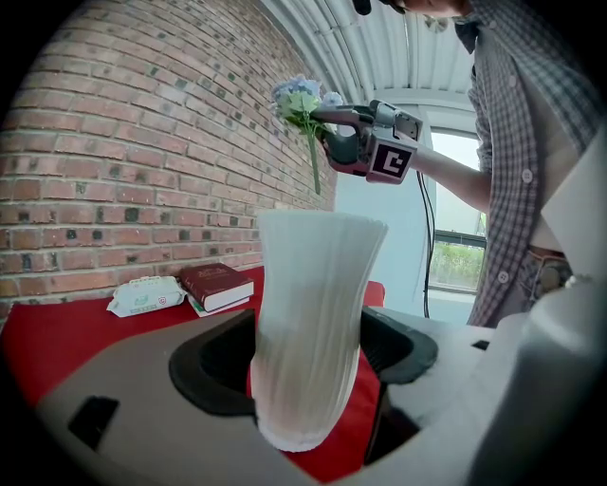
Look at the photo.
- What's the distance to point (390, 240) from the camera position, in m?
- 1.414 meters.
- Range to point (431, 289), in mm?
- 1347 millimeters.
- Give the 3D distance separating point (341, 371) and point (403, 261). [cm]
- 164.2 centimeters.
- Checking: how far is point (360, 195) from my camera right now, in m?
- 1.533 meters.
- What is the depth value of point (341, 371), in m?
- 0.078 meters.
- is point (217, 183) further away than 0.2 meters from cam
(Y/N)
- Y.
